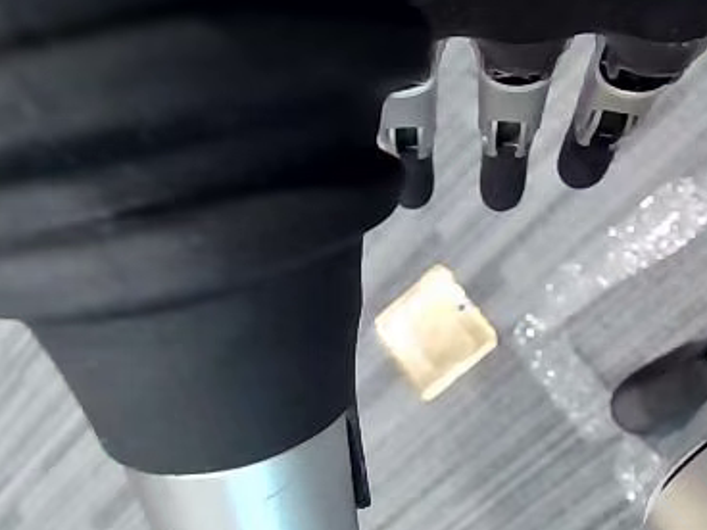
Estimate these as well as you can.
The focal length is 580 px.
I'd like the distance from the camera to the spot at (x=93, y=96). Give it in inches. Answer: It's roughly 2.0 inches from the lens.
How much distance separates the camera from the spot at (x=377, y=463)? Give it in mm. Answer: Approximately 662 millimetres.
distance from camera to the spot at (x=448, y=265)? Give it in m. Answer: About 0.652 metres.
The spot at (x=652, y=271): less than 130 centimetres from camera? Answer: yes
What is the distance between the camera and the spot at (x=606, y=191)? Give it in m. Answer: I'd say 0.591 metres.
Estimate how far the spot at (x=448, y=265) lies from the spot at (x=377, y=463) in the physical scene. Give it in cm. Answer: Looks like 24.5 centimetres.
